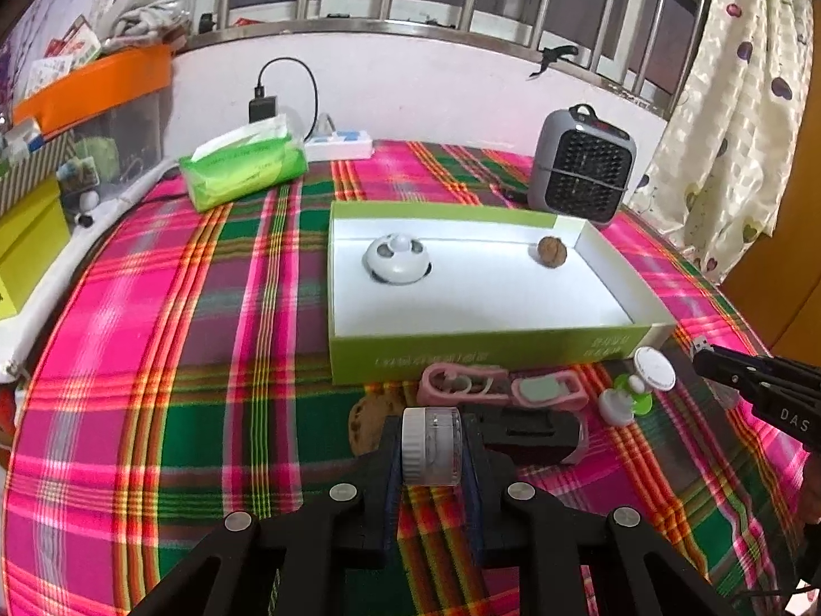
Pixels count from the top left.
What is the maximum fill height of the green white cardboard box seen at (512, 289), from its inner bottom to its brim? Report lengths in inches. 1.4in
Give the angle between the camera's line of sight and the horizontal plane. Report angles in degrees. 42°
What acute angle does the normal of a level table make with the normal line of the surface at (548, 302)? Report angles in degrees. 1°
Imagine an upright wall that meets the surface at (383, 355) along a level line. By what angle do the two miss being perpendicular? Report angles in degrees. 89°
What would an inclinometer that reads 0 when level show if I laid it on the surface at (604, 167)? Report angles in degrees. 86°
